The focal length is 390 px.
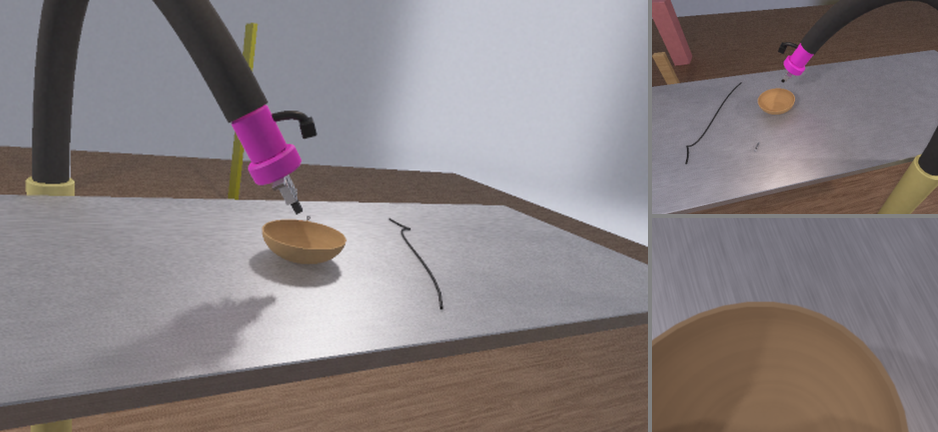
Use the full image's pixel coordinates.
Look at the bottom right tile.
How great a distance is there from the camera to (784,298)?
265 millimetres

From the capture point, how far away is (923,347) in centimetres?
23.3

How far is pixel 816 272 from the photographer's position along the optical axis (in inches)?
10.61

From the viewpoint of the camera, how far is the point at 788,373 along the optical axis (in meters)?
0.234

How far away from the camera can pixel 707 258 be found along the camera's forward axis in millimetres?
291

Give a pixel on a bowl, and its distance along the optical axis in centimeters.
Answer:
(738, 429), 23.1 centimeters

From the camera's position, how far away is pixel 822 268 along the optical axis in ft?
0.885
